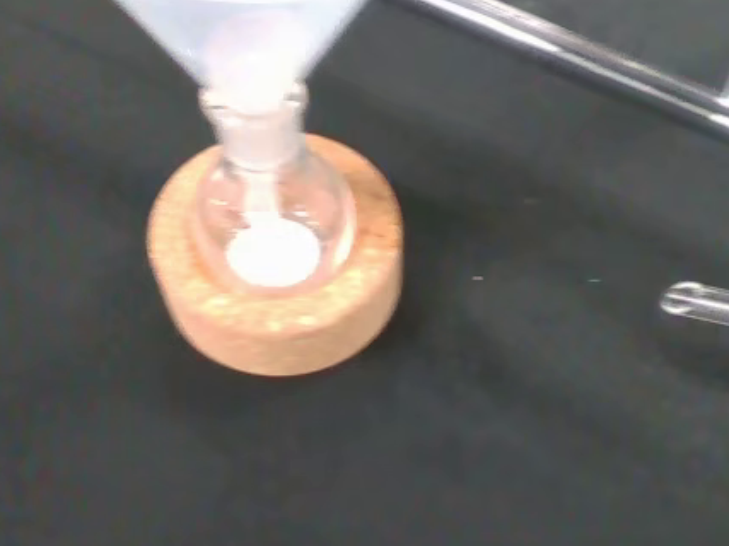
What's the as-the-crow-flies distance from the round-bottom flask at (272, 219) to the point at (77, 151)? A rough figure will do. ~106 millimetres
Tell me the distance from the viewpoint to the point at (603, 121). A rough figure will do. ~394 millimetres
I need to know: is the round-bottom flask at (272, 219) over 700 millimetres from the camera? no
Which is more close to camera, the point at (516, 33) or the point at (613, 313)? the point at (613, 313)
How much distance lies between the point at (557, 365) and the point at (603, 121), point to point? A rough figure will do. ~108 millimetres
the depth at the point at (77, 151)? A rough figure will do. ~385 millimetres
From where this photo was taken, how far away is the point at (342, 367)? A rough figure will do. ~338 millimetres
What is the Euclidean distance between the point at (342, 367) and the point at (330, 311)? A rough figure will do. ~28 millimetres
